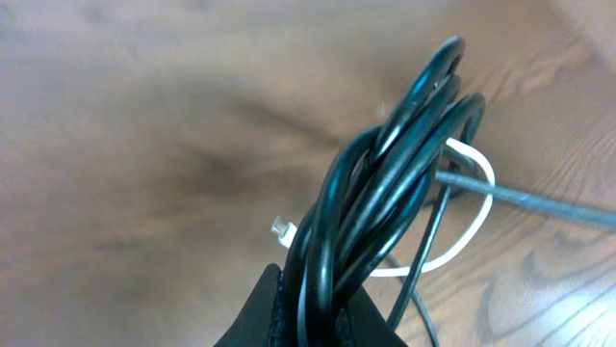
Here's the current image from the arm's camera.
more distant: the spot at (x=421, y=283) or the spot at (x=484, y=204):
The spot at (x=484, y=204)
greater camera distance (the spot at (x=346, y=13), the spot at (x=159, y=138)):
The spot at (x=346, y=13)
closer to viewer the spot at (x=457, y=316) vs the spot at (x=145, y=306):
The spot at (x=145, y=306)
viewer distance to the spot at (x=261, y=157):
0.316 metres
